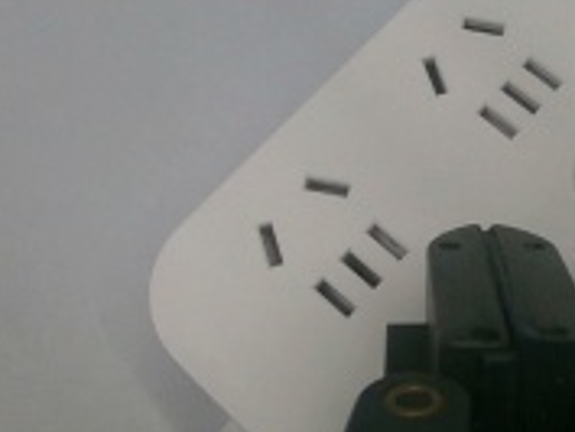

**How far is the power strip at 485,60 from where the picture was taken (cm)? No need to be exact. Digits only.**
12

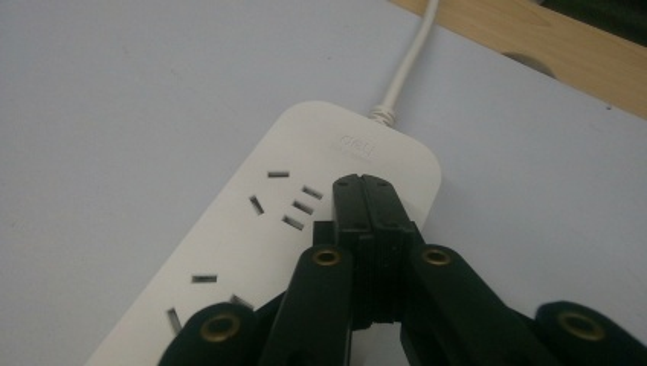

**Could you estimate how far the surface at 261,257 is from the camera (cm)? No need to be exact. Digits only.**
11

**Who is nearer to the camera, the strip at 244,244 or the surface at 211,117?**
strip at 244,244

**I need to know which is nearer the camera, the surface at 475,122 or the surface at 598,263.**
surface at 598,263

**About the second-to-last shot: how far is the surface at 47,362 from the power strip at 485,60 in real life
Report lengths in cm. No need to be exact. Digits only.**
11

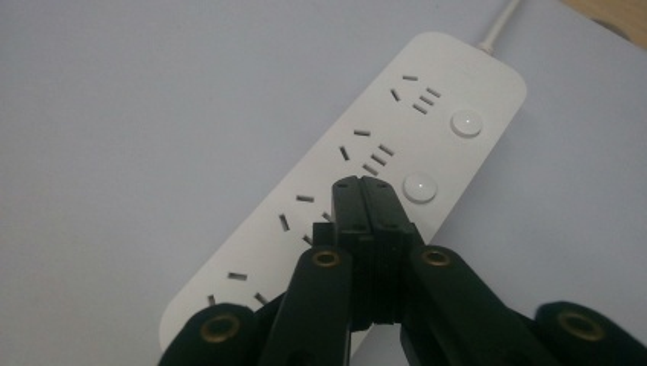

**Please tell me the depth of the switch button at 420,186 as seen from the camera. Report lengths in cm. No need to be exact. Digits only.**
15

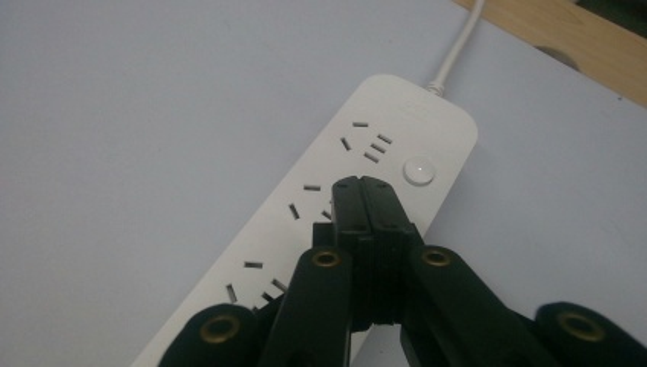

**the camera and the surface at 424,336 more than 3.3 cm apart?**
yep

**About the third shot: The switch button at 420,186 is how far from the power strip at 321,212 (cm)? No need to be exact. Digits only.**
4

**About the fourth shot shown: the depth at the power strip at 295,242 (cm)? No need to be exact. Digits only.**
14

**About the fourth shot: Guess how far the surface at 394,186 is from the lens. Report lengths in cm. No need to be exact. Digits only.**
15

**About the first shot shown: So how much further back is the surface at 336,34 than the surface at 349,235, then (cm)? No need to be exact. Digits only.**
5

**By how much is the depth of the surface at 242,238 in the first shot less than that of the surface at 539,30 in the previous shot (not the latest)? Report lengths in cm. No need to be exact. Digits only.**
10

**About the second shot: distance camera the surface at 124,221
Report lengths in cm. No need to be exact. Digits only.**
14

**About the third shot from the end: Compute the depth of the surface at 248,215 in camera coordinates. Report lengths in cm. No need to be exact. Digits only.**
11

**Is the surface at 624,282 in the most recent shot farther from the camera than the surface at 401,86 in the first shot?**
yep

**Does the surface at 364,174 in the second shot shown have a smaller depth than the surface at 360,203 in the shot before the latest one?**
nope

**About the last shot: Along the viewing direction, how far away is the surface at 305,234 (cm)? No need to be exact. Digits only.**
14

